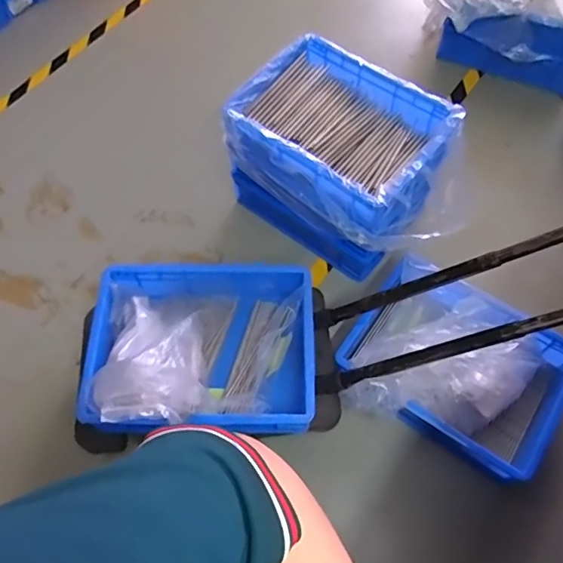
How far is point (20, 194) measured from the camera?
1350mm

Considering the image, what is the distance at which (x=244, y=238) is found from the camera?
4.193 ft

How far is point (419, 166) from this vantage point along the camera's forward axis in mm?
960

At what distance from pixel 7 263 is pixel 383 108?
94.0 centimetres

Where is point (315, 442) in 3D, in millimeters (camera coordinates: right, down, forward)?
(72, 336, 1085)

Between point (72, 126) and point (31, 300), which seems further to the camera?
point (72, 126)

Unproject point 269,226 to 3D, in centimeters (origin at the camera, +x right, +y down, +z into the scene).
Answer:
(-2.9, -13.6, 127.4)

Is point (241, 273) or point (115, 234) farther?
point (115, 234)

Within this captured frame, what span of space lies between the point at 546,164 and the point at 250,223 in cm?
77.5

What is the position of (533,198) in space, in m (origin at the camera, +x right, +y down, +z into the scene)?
(0.595, -0.197, 1.231)

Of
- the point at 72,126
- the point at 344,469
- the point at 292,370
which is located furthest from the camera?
the point at 72,126

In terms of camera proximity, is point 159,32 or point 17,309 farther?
point 159,32

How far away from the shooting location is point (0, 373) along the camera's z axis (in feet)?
3.725

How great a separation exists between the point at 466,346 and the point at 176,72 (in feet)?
4.276

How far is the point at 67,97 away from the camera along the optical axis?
1548 millimetres

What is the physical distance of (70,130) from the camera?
5.112 ft

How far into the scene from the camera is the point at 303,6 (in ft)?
5.573

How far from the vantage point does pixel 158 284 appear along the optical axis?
102.8 cm

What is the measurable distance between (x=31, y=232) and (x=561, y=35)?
1.377m

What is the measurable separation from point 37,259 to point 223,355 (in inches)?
21.77

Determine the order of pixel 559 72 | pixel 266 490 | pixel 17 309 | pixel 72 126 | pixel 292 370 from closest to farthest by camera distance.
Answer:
pixel 266 490
pixel 292 370
pixel 17 309
pixel 559 72
pixel 72 126

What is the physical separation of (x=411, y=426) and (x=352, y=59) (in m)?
0.772

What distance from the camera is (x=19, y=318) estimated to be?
1.186 metres
